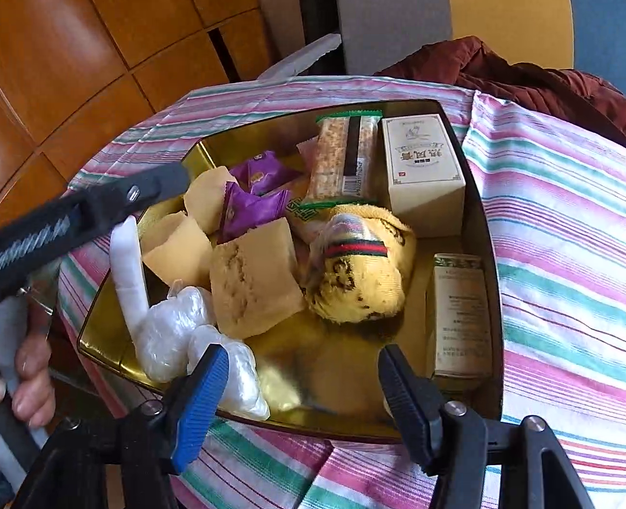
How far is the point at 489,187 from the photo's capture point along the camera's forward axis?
0.237 metres

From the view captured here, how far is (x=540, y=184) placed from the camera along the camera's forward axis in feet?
0.701

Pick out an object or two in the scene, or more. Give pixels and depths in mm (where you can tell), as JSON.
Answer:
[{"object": "gold square metal tin", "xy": [325, 383], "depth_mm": 167}, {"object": "yellow knitted cloth", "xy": [367, 271], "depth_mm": 145}, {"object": "pink-and-green striped cloth", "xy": [598, 247]}]

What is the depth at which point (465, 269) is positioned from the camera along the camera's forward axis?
148mm

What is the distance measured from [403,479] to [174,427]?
0.128 meters

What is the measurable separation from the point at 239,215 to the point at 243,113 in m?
0.326

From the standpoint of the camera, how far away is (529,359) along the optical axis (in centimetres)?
13.5

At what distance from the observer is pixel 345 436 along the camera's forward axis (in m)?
0.102

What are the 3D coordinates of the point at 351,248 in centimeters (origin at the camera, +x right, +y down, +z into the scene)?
(1.9, -0.3, 14.7)

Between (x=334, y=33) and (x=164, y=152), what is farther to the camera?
(x=334, y=33)

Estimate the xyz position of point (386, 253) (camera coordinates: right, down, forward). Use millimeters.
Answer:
(40, -1, 156)

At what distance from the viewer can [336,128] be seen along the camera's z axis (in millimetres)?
238

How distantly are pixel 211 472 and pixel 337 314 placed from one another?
131 mm

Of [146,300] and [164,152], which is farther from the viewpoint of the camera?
[164,152]

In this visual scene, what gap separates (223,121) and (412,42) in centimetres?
66.8

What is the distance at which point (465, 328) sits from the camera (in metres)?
0.127

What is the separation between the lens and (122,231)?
0.545ft

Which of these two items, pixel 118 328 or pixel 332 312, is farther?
pixel 118 328
